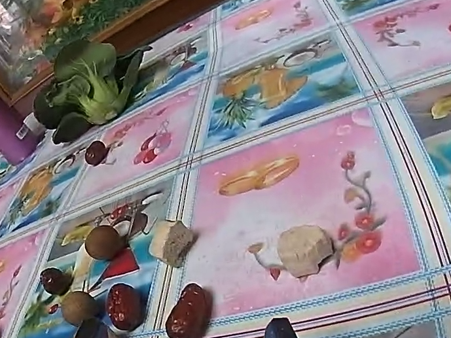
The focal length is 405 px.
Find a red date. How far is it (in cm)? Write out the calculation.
Pixel: (188, 312)
Edge pixels: (174, 306), (208, 325)
Span in pixels = √((208 − 174)² + (325 − 306)²) = 39 px
Physical span ≈ 1.9 cm
Depth = focal length × physical span / span in pixels = 405 × 1.9 / 39 = 19.7 cm
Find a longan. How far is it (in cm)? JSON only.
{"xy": [79, 305], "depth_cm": 22.9}
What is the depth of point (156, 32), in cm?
121.4
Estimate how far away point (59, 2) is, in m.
1.198
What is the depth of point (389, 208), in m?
0.174
